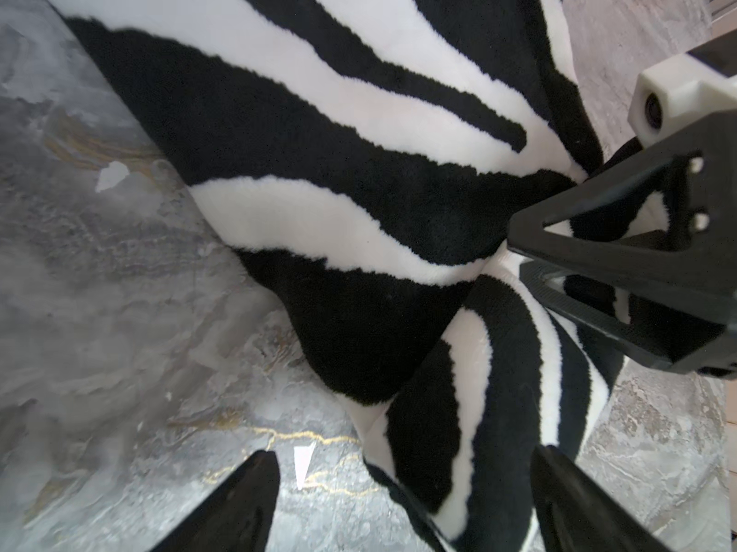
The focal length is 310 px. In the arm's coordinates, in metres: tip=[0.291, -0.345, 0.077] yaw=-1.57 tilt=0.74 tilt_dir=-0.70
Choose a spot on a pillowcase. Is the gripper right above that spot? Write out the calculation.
Pillowcase: at (353, 215)
Spot straight below the gripper: (350, 407)
Error right in the picture ≈ -0.001 m
Error up in the picture ≈ 0.080 m
Picture right, in the arm's axes = (cos(yaw), sin(yaw)) = (cos(-1.57), sin(-1.57)) = (0.001, -1.000)
Picture up, in the arm's axes = (-sin(yaw), cos(yaw)) = (1.000, 0.001)
Move = error right * picture right + error up * picture up = -0.001 * (0.001, -1.000) + 0.080 * (1.000, 0.001) = (0.080, 0.001) m
Goal = tip + move = (0.291, -0.345) + (0.080, 0.001) = (0.371, -0.344) m
Length of the move = sqrt(0.080^2 + 0.001^2) = 0.080 m
Lined up (within 0.02 m)? 0.080 >= 0.02, so no
